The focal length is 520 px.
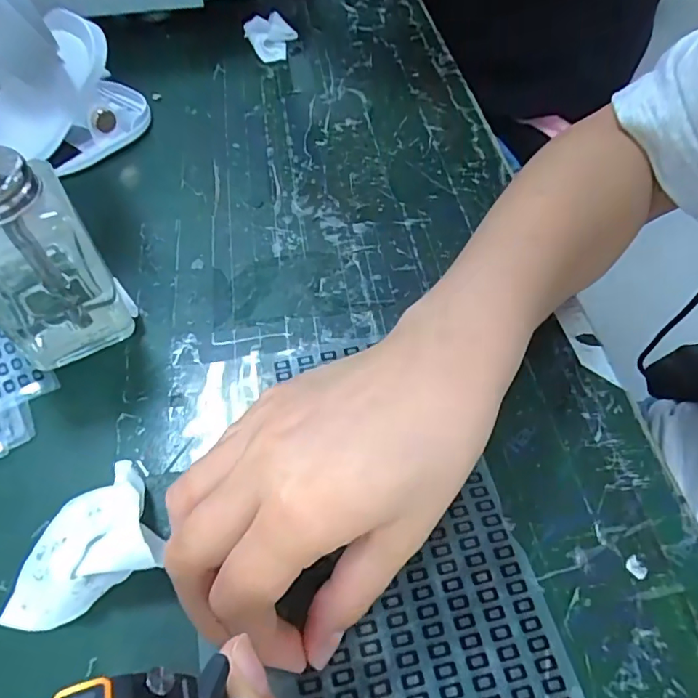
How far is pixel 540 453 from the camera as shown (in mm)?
236

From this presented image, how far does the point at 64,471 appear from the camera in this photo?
0.23 m

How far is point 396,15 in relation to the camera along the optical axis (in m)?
0.49

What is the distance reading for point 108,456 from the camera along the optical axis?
23.8cm

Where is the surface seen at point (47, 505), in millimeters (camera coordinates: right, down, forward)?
(-131, 68, 224)

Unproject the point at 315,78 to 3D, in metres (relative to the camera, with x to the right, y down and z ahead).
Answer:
(-0.027, -0.222, 0.427)

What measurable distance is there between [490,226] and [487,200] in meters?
0.10

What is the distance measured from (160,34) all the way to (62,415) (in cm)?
40.0

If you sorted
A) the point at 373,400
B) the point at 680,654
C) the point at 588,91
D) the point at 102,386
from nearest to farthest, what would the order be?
the point at 373,400, the point at 680,654, the point at 102,386, the point at 588,91

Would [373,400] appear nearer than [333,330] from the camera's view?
Yes

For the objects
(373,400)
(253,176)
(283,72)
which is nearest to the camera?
(373,400)

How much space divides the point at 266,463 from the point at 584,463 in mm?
152

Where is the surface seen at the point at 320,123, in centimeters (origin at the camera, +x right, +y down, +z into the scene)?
(-2.1, -17.0, 39.2)

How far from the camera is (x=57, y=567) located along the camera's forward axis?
0.635 feet

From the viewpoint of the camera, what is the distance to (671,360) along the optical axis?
1.643ft

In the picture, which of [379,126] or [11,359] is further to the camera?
[379,126]

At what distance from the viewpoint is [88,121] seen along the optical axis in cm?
35.2

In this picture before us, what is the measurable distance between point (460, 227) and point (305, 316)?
0.378ft

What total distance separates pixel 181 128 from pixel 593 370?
0.34 meters

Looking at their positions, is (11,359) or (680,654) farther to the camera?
(11,359)

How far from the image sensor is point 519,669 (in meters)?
0.18

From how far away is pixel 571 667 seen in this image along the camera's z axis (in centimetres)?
18.7

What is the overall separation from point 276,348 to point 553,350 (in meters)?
0.14
